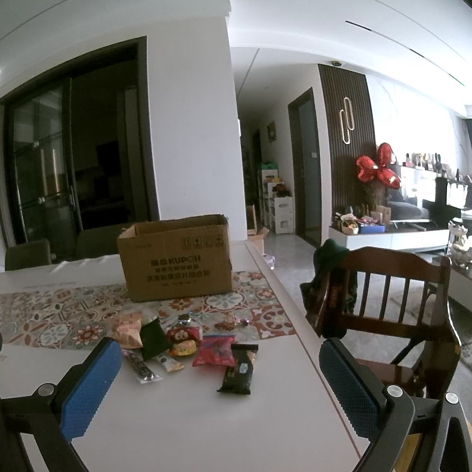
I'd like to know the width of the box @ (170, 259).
22.5cm

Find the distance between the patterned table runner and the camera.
46.3cm

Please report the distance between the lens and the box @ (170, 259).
48.0cm

